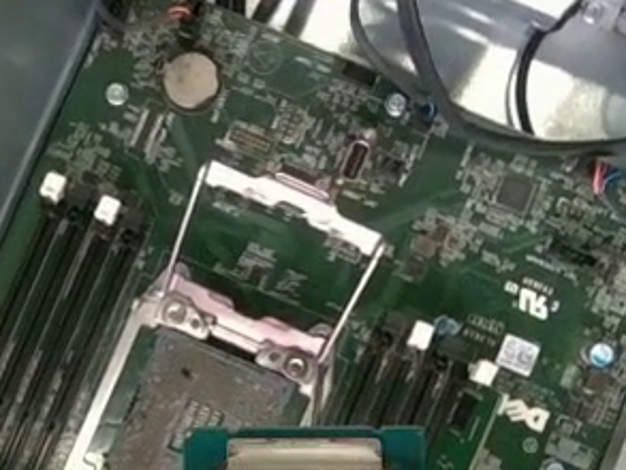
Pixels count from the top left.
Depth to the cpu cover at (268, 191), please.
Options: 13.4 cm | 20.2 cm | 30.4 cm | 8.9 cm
30.4 cm
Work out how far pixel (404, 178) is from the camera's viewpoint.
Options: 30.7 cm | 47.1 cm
30.7 cm
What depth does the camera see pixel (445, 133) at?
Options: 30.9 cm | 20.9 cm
30.9 cm
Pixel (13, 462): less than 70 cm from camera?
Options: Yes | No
Yes
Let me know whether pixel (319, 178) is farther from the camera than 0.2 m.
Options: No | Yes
Yes
